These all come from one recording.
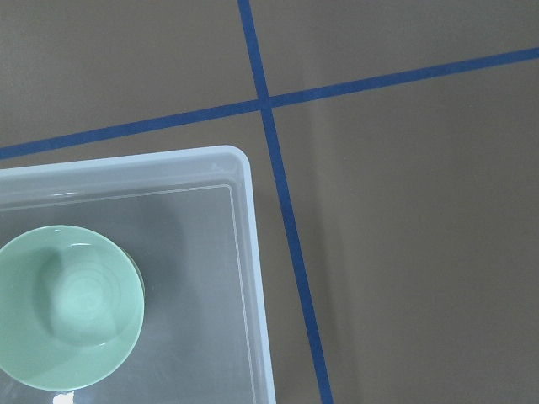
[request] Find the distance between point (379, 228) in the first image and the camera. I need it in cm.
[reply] 34.1 cm
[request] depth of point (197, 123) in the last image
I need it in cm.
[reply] 33.7 cm
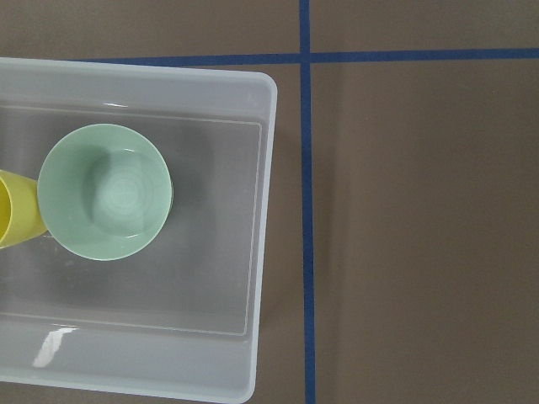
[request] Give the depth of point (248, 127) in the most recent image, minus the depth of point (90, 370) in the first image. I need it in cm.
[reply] 8.7 cm
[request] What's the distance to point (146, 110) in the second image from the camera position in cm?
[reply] 38.5 cm
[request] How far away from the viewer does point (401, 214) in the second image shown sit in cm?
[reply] 37.8 cm
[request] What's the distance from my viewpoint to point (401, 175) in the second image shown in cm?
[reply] 37.8 cm
